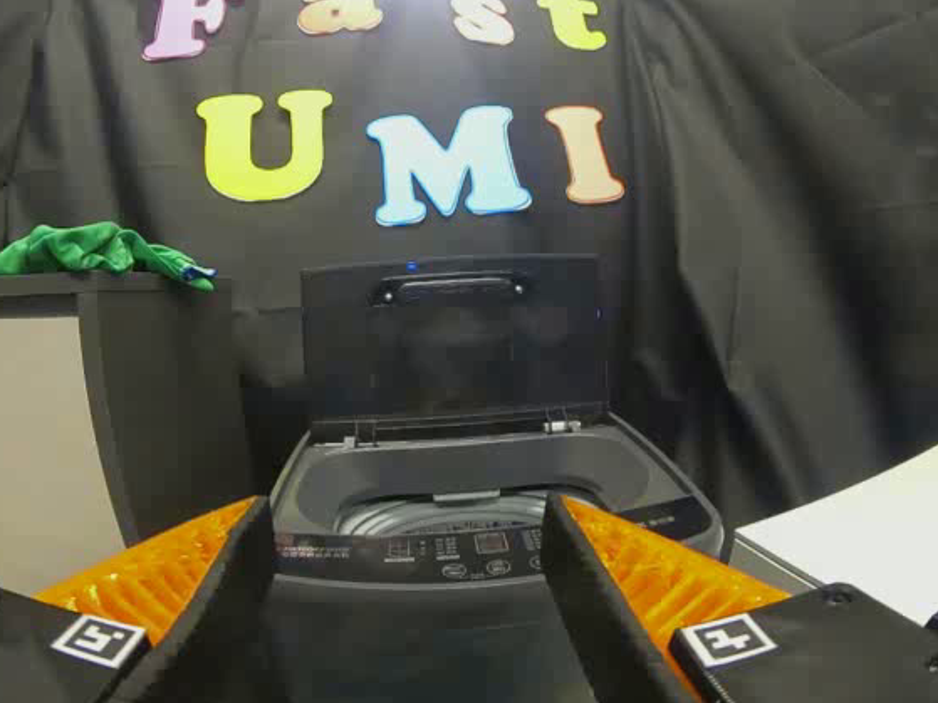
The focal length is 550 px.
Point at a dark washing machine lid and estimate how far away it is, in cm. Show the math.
Position in the image: (453, 344)
Opposite edges: (304, 354), (605, 339)
Apparent span = sqrt((605 - 304)^2 + (354 - 339)^2) = 301 px
True span ≈ 36.0 cm
Distance = focal length * true span / apparent span = 550 * 36.0 / 301 = 65.8 cm
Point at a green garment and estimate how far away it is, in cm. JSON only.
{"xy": [96, 247], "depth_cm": 33.6}
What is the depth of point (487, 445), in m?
0.588
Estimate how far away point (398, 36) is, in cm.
128.9
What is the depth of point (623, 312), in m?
1.244
